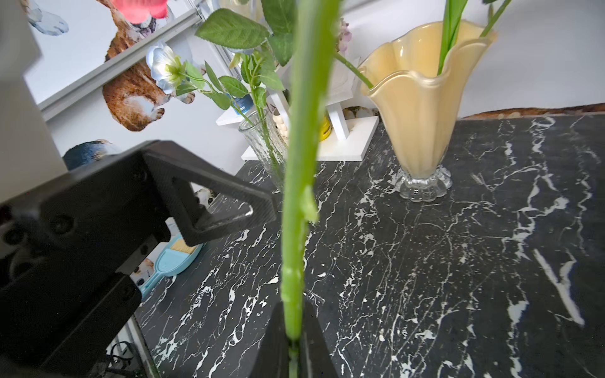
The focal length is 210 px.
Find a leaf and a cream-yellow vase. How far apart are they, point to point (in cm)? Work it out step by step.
Leaf: pixel (227, 29), depth ≈ 18.1 cm
Cream-yellow vase: pixel (417, 97), depth ≈ 24.6 cm
Gap across the image ≈ 20.2 cm
Depth gap = 24.6 − 18.1 = 6.5 cm
Distance = √(gap across the image² + depth gap²) = √(20.2² + 6.5²) = 21.2 cm
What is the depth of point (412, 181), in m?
0.387
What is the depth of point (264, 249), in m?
0.480
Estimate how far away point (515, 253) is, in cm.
27.7
